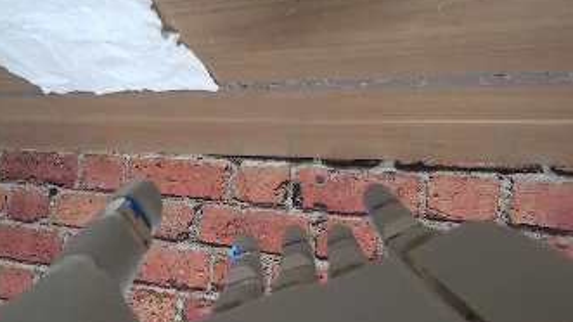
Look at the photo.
- If you measured from the camera, would the spot at (558, 96) or the spot at (423, 118) be closer?
- the spot at (558, 96)
- If you measured from the camera, would the spot at (265, 123) or the spot at (94, 28) be closer?
- the spot at (94, 28)
- If you measured from the camera, would the spot at (303, 14) or the spot at (161, 231) be closer?
- the spot at (303, 14)
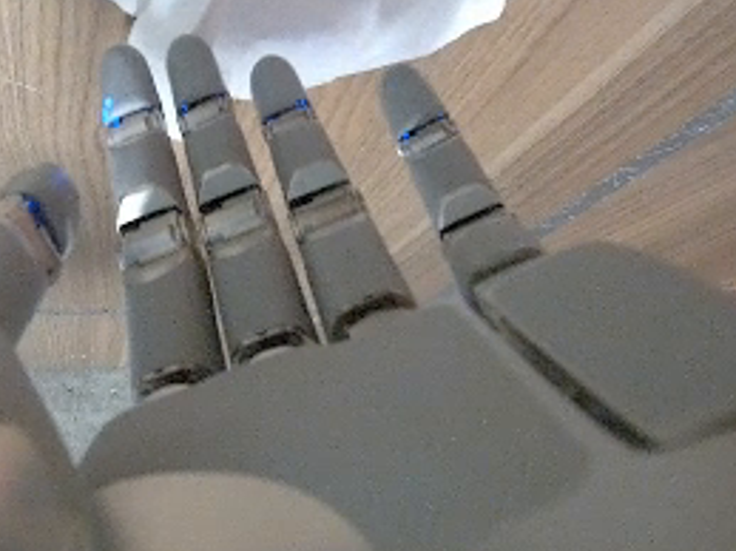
- If you measured from the camera, would the spot at (473, 109) or the spot at (92, 387) be closer?
- the spot at (473, 109)
- If you measured from the camera, would the spot at (46, 330) or the spot at (365, 129) be closer?
- the spot at (365, 129)
- If you measured from the camera, would the spot at (72, 7) or the spot at (601, 132) be closer?
- the spot at (72, 7)
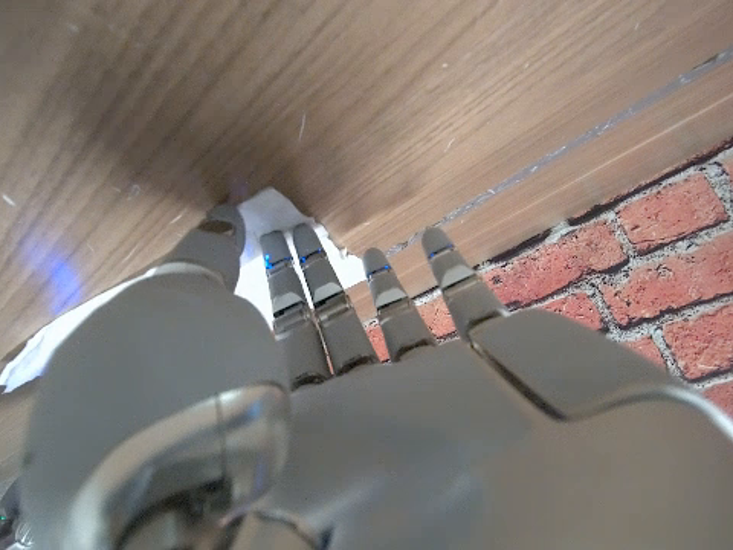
- If you measured from the camera, would the spot at (324, 268) or the spot at (37, 110) be closer?
- the spot at (37, 110)
- If you measured from the camera, would the spot at (594, 52) or the spot at (313, 130) be closer?
- the spot at (313, 130)
- If you measured from the camera, would the spot at (14, 289) or the spot at (200, 129) be closer?
- the spot at (200, 129)
